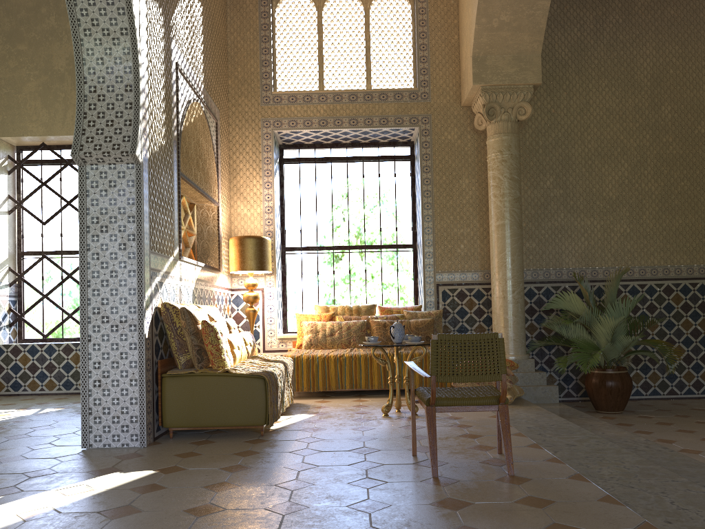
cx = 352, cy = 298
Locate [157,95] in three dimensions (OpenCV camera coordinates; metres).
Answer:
(-2.36, -2.46, 7.38)

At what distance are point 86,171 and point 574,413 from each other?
746 cm

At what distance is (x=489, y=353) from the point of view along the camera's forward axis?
205 inches

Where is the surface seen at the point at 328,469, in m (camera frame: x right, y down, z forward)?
(-0.22, 1.54, 5.49)

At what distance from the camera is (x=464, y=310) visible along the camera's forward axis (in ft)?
38.2

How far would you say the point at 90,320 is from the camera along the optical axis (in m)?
6.65

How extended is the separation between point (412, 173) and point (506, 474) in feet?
28.0

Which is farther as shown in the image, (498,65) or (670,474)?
(498,65)

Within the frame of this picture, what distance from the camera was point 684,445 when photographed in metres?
7.74

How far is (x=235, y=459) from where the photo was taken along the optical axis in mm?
5991

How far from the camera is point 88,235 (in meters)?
6.67

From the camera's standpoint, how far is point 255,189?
38.4ft

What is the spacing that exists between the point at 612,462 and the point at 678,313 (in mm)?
7358

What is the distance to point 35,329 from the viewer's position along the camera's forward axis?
1201 centimetres

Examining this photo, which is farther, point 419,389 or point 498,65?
point 498,65

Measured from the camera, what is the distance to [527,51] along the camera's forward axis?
10.6 meters

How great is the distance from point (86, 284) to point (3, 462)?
6.42 feet

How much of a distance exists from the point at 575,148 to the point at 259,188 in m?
6.14

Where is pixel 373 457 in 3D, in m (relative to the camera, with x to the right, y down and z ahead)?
(0.20, 1.54, 5.94)

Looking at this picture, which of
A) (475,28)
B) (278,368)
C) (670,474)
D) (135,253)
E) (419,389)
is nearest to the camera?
(670,474)

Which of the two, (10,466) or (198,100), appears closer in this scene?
(10,466)

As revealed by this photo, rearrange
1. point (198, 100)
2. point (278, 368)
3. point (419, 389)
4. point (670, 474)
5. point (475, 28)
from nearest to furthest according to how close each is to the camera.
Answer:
1. point (670, 474)
2. point (419, 389)
3. point (278, 368)
4. point (198, 100)
5. point (475, 28)

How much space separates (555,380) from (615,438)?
14.0 ft
